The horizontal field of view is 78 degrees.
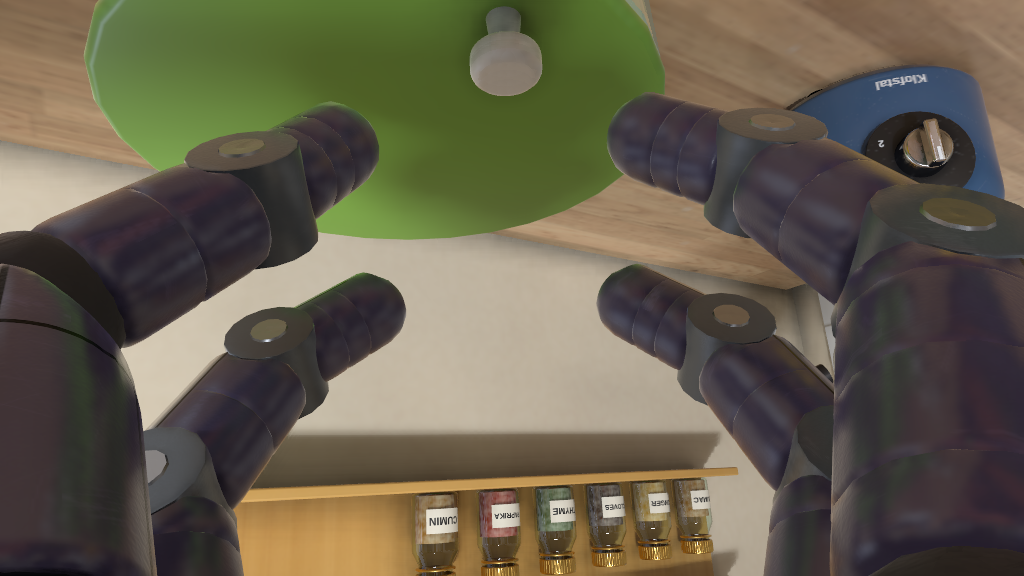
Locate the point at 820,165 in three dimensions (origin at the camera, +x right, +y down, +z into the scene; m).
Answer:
(0.049, -0.019, 0.100)

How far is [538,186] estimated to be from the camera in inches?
14.43

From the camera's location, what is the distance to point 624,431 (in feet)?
2.65

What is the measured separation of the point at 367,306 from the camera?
15.2cm

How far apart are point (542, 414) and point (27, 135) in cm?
56.5

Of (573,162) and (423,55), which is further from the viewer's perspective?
(573,162)

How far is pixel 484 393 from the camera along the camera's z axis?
0.71 metres

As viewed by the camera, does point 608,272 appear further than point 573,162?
Yes

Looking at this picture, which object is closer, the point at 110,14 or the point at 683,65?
the point at 110,14

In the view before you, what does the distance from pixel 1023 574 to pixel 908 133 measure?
1.685 feet

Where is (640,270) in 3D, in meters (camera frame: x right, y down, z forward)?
(0.032, -0.004, 0.159)

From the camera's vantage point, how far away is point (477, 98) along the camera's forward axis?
0.920 ft

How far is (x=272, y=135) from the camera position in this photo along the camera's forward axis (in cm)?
11.7

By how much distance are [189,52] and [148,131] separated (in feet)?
0.23

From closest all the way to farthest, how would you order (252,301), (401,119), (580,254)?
1. (401,119)
2. (252,301)
3. (580,254)

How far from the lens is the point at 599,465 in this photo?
2.531ft

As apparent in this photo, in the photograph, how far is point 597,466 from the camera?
0.77 meters

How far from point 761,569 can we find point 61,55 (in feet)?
3.15

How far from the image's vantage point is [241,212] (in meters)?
0.10

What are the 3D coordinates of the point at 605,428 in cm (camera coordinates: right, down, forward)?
(11.8, 17.7, 79.3)

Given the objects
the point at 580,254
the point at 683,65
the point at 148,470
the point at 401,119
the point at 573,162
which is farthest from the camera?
the point at 580,254

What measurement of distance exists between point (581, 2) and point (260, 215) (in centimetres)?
16.6
